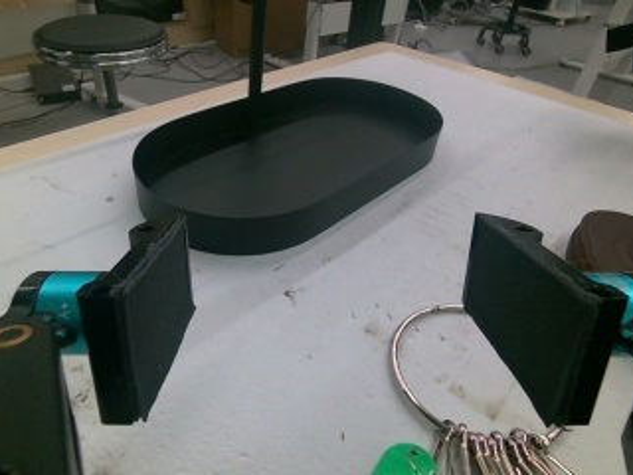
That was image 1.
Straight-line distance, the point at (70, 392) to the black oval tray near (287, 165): 0.238 meters.
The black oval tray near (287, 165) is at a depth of 0.365 meters.
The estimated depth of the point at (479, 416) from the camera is 0.204 meters.
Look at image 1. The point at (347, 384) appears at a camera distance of 0.208 meters.
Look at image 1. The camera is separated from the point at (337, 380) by 0.209 meters.
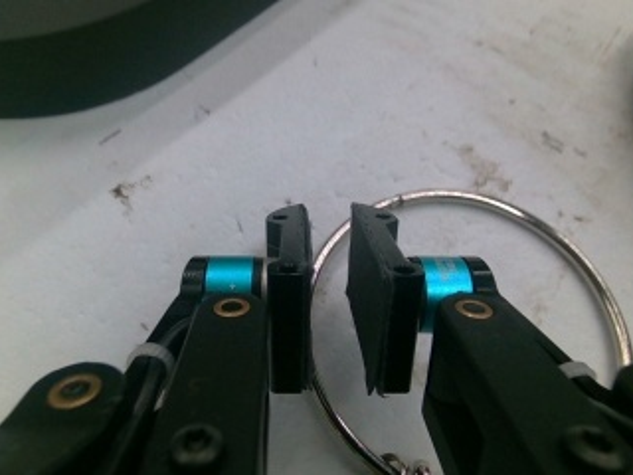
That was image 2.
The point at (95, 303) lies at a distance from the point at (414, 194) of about 0.099 meters.
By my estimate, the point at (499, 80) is 0.166 meters from the camera.
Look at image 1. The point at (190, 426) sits 0.182 meters from the camera.
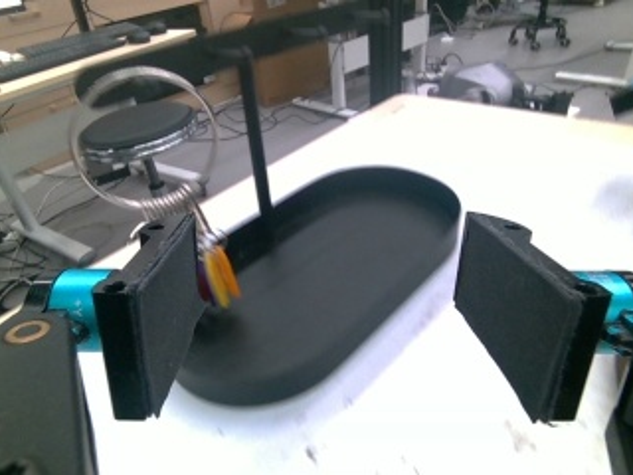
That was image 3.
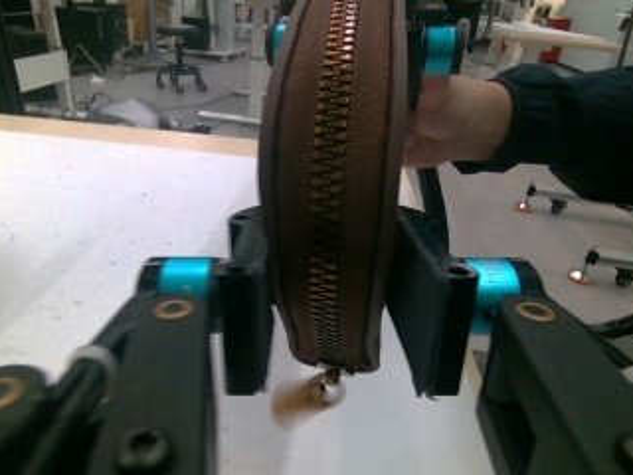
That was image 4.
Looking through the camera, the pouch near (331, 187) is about 0.082 meters away.
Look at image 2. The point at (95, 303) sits 0.113 meters from the camera.
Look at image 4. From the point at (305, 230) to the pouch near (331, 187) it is 0.010 meters.
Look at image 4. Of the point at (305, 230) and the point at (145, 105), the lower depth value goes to the point at (305, 230).
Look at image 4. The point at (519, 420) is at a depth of 0.072 meters.
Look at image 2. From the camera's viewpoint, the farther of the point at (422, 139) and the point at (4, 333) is the point at (422, 139).
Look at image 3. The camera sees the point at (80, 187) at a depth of 1.978 meters.
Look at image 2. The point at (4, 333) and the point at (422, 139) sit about 0.138 meters from each other.
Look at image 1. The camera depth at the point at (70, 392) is 0.187 meters.
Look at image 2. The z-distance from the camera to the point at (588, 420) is 0.050 meters.
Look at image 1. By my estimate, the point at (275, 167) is 0.361 meters from the camera.
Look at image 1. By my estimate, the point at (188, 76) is 2.256 meters from the camera.
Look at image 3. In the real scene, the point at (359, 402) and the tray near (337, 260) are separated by 0.142 meters, point to point.
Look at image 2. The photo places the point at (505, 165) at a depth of 0.148 meters.
